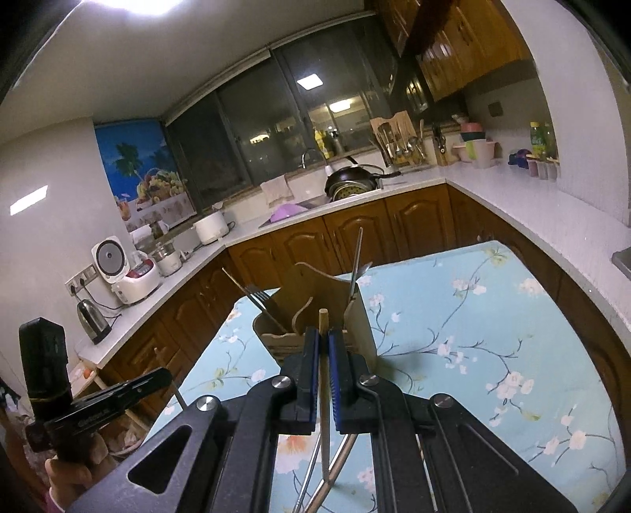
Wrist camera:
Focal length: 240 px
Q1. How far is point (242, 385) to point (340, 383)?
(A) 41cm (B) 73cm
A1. (A) 41cm

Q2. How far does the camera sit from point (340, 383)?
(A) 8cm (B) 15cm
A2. (A) 8cm

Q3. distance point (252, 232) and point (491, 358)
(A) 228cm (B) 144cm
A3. (B) 144cm

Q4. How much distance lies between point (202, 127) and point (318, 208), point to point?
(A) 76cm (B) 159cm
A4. (B) 159cm

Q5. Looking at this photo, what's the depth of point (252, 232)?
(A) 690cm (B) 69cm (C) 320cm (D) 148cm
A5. (D) 148cm

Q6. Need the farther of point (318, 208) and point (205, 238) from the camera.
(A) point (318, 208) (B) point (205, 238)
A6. (B) point (205, 238)

